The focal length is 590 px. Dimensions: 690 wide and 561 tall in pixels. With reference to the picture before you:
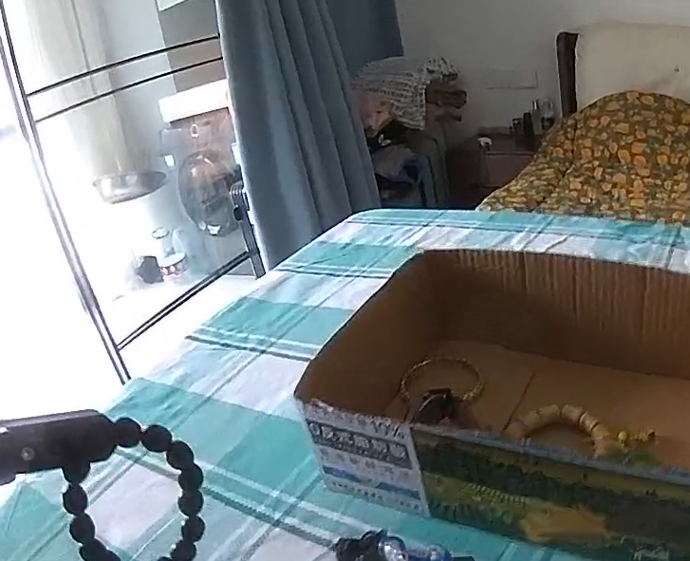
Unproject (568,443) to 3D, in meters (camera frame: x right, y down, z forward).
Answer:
(0.154, 0.109, 0.370)

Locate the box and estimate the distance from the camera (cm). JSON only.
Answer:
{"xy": [547, 501], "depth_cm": 28.3}

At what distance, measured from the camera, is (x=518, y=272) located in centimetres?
45.7

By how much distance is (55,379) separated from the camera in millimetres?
2465

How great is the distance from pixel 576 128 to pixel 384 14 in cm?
116.3

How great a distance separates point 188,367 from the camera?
60.4 cm

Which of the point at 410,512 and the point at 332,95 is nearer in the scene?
the point at 410,512

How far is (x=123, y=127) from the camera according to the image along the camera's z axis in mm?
3170

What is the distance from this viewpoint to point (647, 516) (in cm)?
24.9

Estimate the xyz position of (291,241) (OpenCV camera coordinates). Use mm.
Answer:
(-191, -143, 2097)

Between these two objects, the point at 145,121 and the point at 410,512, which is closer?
the point at 410,512

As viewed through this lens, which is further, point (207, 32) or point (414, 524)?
point (207, 32)

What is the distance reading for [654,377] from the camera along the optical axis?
0.417m

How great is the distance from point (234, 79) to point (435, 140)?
0.999 metres

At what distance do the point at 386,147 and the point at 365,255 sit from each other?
1.731m

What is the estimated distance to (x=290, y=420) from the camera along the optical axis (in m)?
0.479

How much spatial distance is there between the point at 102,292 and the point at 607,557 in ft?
10.520

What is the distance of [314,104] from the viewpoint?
1997mm
